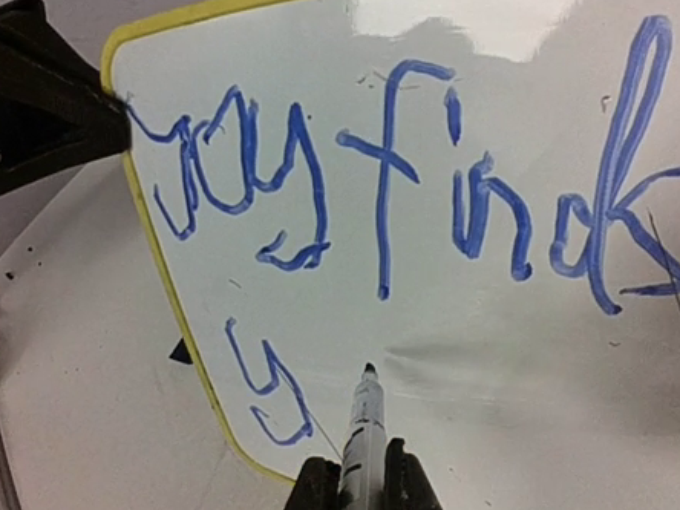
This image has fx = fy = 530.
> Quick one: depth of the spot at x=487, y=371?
14.6 cm
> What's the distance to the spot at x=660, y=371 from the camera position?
11.6 cm
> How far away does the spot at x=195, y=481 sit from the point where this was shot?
28.6 cm
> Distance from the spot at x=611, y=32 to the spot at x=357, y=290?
10.0 cm
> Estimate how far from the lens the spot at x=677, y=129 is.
8.9 cm
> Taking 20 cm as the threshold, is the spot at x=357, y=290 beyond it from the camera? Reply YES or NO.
NO
